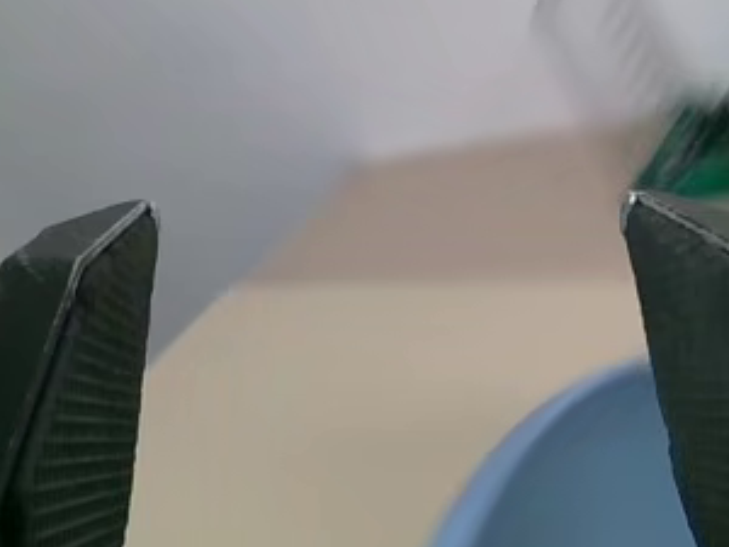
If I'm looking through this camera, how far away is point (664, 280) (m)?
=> 0.10
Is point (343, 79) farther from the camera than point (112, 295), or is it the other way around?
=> point (343, 79)
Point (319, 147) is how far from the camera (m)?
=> 0.90
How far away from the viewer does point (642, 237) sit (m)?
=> 0.10
